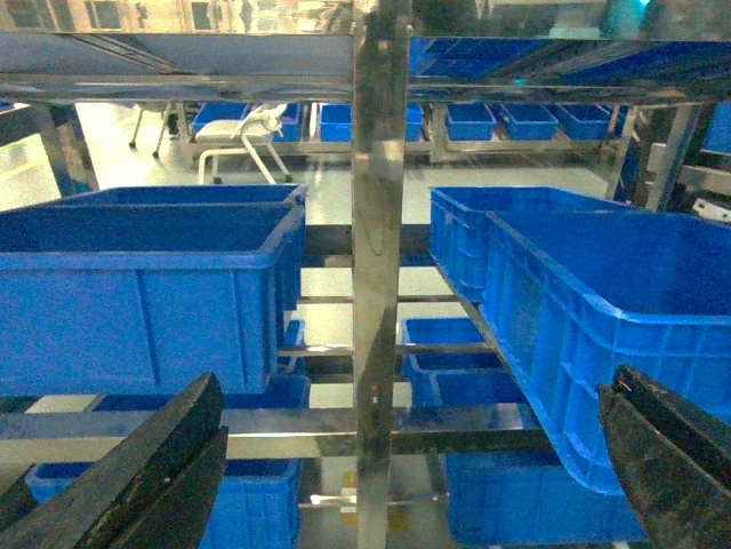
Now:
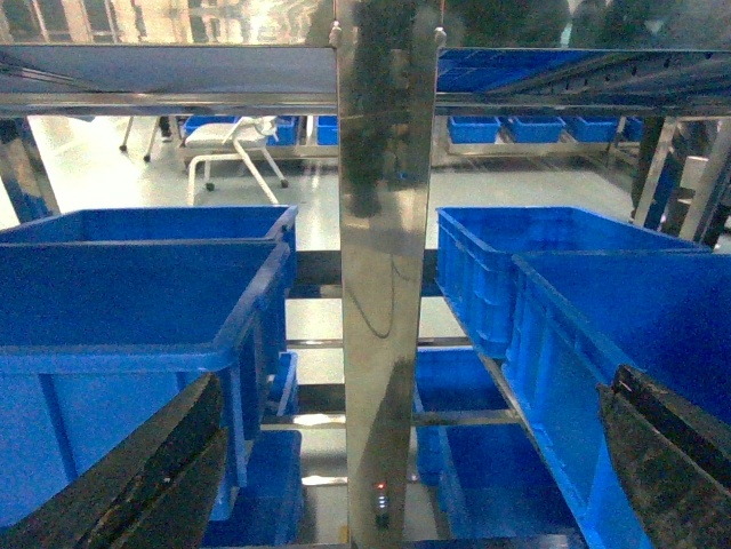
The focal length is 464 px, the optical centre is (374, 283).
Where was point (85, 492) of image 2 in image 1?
on the gripper
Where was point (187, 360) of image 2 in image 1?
[240, 260]
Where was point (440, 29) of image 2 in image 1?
[409, 26]
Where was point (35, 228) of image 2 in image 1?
[82, 199]
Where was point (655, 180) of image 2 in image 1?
[621, 162]
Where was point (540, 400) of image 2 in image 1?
[505, 321]
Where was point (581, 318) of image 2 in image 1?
[529, 243]
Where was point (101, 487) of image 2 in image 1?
on the gripper
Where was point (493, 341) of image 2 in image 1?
[473, 287]
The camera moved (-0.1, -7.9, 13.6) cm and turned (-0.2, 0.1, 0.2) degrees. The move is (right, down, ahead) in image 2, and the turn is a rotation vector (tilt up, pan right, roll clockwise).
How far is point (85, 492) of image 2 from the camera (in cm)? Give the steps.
Same point in image 1: it moves with the camera, so can't triangulate
Depth by eye ≈ 6.7 cm
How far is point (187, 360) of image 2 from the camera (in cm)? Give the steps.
Same point in image 1: (240, 260)
Lens distortion: small
Corrected for the turn = (240, 260) rotated by (0.2, -0.1, -0.2) degrees = (239, 259)
Shift in y = 259 − 360 = -101 px
Pixels from centre = 259 − 283 = -24 px
Depth = (focal length × move down − pixels from centre × move ahead) / shift = (464 × (-7.9) − (-24) × 13.6) / (-101) = (-3665.6 − (-326.4)) / (-101) = -3339.2 / (-101) = 33.1 cm
